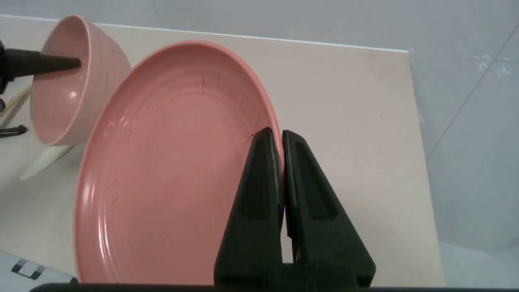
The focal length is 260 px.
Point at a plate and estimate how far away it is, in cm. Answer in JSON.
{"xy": [169, 178], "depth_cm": 17.9}
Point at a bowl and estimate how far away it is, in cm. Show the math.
Position in the image: (70, 73)
Endpoints: (36, 135), (103, 31)
Size in pixels = √((103 − 36)² + (135 − 31)²) = 124 px
Physical size ≈ 15.1 cm
Depth = focal length × physical size / size in pixels = 260 × 15.1 / 124 = 31.7 cm
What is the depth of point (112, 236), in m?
0.188
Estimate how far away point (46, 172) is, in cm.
41.5
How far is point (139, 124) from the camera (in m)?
0.198
